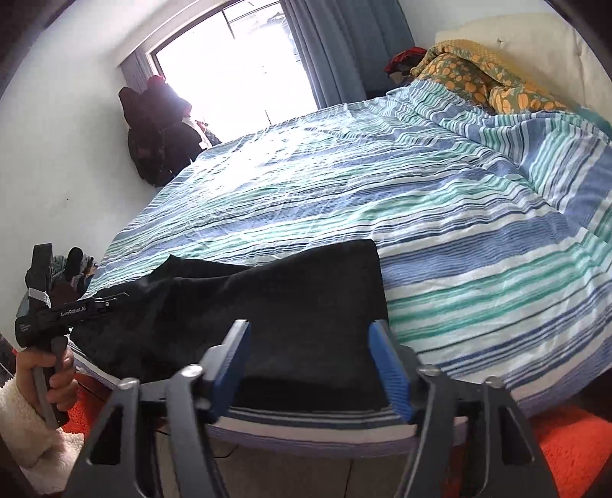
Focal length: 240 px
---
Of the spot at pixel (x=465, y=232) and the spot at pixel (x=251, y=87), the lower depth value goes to the spot at pixel (x=465, y=232).
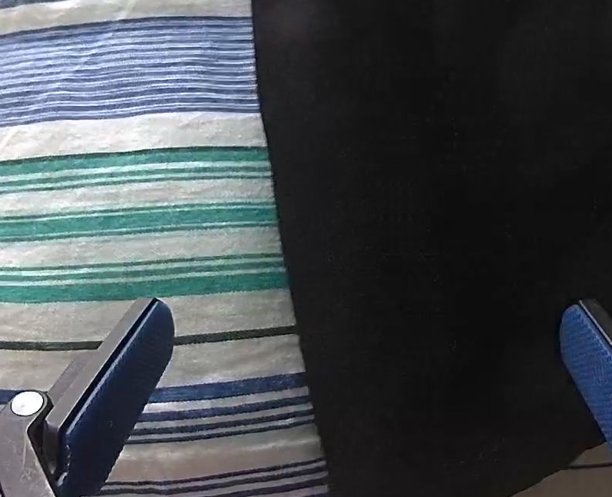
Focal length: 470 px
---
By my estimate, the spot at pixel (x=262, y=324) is 15.2 cm from the camera.
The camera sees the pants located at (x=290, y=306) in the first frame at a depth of 25.4 cm.
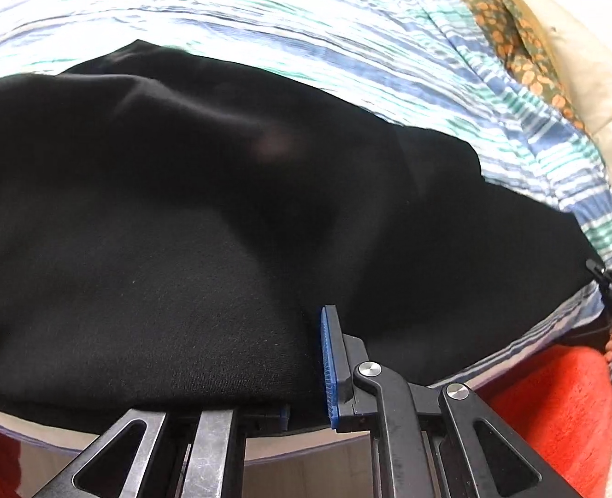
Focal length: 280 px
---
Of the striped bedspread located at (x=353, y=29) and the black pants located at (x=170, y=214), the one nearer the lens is the black pants.
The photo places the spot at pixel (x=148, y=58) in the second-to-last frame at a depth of 17.7 cm.
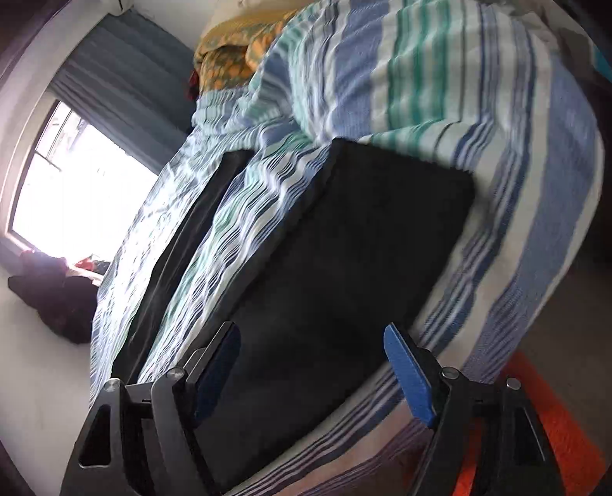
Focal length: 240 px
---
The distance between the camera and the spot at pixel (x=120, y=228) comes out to 222.6 cm.
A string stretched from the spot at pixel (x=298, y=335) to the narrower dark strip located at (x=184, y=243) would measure 38.6 cm.
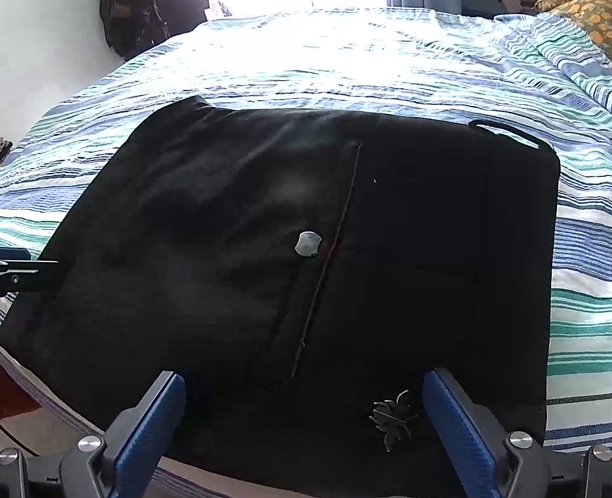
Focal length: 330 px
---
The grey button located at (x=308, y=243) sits 15.5 cm from the camera.
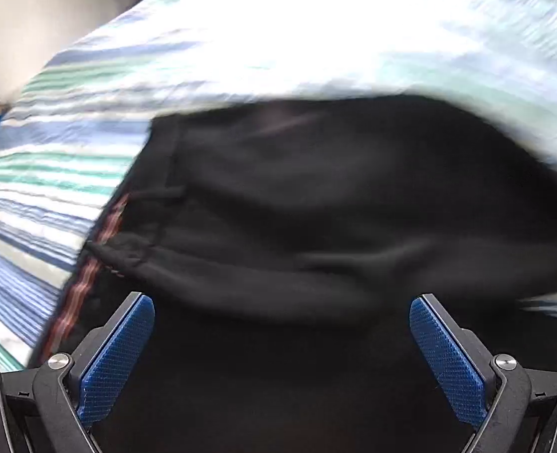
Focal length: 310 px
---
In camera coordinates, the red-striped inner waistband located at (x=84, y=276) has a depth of 17.9 cm.
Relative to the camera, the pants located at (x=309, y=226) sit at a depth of 18.6 cm.
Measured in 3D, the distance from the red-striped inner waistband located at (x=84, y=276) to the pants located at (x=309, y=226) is 15.6 cm.
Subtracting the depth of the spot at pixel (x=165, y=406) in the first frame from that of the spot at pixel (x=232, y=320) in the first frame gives 20.4 cm.
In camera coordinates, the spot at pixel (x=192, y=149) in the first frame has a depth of 200.3 cm.
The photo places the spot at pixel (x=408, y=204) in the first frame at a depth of 35.9 cm.
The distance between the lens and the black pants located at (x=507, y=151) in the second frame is 16.1 cm.
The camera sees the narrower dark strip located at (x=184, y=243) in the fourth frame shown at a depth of 44.5 cm.
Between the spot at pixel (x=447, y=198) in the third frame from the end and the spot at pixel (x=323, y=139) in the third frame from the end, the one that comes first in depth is the spot at pixel (x=447, y=198) in the third frame from the end.
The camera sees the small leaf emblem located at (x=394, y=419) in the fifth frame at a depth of 11.0 cm.
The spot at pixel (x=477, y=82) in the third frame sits 50.4 cm from the camera.
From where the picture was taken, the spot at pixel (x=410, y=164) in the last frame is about 22.1 cm away.
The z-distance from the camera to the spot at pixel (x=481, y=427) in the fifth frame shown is 6.8 cm.
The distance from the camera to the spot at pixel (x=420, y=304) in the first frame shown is 21.9 cm.
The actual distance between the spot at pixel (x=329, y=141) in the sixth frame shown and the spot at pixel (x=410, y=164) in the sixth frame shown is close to 6.8 cm.
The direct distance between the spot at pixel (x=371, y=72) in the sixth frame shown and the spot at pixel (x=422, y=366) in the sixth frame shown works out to 35.0 cm.
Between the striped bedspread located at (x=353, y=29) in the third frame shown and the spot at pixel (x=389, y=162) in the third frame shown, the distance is 40.6 cm.
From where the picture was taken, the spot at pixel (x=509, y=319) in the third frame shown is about 19.5 cm away.
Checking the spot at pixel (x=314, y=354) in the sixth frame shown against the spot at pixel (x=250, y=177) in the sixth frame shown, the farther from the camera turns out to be the spot at pixel (x=250, y=177) in the sixth frame shown.
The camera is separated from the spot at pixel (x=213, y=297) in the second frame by 15.1 cm.
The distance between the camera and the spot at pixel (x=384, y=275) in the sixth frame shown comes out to 15.6 cm.
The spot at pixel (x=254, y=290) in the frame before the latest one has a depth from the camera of 14.9 cm.
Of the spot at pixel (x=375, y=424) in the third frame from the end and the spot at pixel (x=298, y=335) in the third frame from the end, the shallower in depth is the spot at pixel (x=375, y=424) in the third frame from the end.
